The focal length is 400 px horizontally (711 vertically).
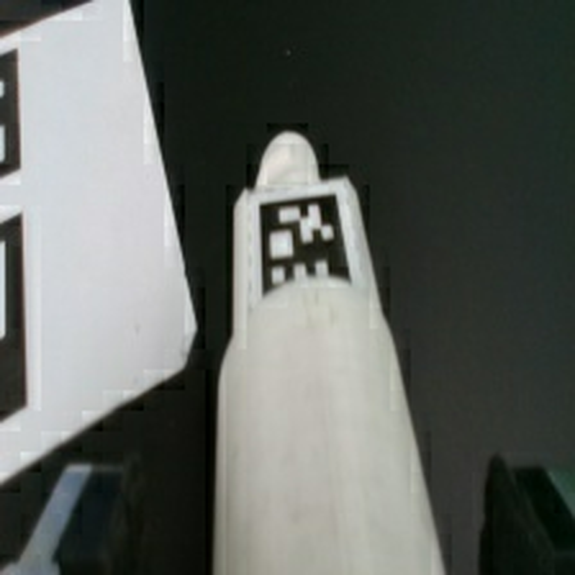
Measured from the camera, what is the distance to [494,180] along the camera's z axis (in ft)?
0.495

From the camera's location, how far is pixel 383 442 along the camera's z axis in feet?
0.222

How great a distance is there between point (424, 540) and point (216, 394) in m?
0.070

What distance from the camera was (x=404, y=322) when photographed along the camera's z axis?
128mm

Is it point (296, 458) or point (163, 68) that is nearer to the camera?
point (296, 458)

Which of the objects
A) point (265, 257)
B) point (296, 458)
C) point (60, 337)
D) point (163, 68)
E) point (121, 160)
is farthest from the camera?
point (163, 68)

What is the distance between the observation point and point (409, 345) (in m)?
0.126

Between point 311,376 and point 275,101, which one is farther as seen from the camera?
point 275,101

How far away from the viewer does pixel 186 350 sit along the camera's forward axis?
0.410ft

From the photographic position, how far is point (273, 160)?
0.405 ft

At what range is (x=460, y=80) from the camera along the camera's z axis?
172 mm

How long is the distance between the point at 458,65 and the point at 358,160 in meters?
0.057

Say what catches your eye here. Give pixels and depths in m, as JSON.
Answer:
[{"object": "white leg", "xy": [314, 386], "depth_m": 0.070}, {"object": "marker board", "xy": [91, 245], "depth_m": 0.140}]

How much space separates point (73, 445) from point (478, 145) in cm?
15.1

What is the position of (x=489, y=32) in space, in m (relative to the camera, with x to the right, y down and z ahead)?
(0.089, -0.064, 0.184)

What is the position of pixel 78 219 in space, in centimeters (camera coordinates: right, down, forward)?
(-7.5, -1.3, 14.4)

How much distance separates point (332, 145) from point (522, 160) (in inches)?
2.83

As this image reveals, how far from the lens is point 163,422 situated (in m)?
0.116
